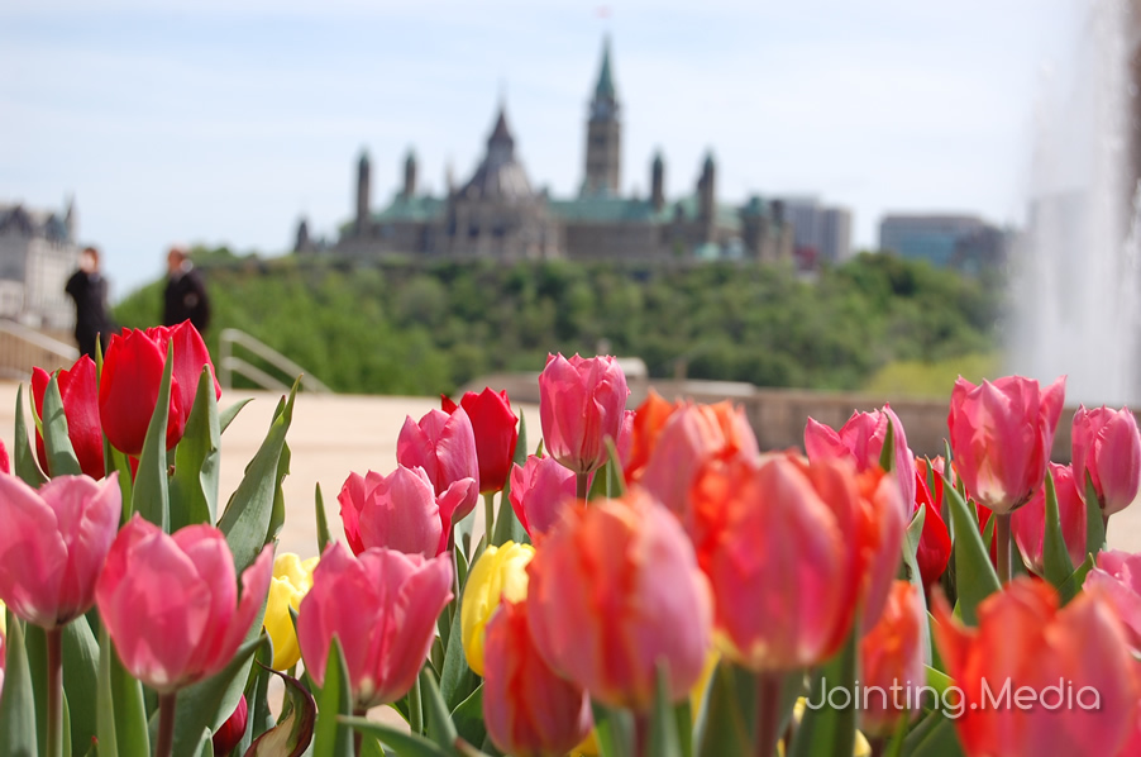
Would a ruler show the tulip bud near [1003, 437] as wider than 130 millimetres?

No

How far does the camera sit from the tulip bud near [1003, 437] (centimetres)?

79

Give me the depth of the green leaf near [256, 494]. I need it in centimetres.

79

